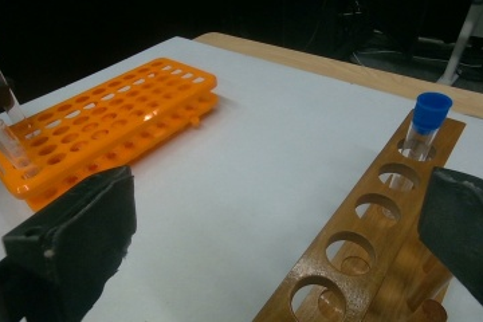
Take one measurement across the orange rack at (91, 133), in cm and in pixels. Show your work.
Physical span ≈ 23.8 cm
Edges: (1, 179), (210, 75)
Span in pixels = sqrt((210 - 1)^2 + (179 - 75)^2) = 233 px
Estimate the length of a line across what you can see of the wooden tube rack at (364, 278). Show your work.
Physical span ≈ 6.6 cm
Edges: (339, 207), (442, 285)
Span in pixels = sqrt((442 - 339)^2 + (285 - 207)^2) = 129 px
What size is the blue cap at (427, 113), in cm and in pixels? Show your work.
Physical span ≈ 2.3 cm
Edges: (419, 132), (438, 93)
Span in pixels = sqrt((438 - 419)^2 + (132 - 93)^2) = 43 px
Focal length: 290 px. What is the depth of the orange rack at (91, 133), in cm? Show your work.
Depth = focal length * physical span / span in pixels = 290 * 23.8 / 233 = 29.6 cm
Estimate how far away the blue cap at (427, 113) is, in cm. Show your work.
Depth = focal length * physical span / span in pixels = 290 * 2.3 / 43 = 15.5 cm
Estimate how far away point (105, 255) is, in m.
0.071
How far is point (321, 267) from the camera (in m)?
0.133
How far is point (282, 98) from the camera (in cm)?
40.0
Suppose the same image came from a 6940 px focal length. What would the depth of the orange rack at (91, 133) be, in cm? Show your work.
Depth = focal length * physical span / span in pixels = 6940 * 23.8 / 233 = 708.9 cm
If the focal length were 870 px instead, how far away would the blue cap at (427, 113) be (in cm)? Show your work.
Depth = focal length * physical span / span in pixels = 870 * 2.3 / 43 = 46.5 cm
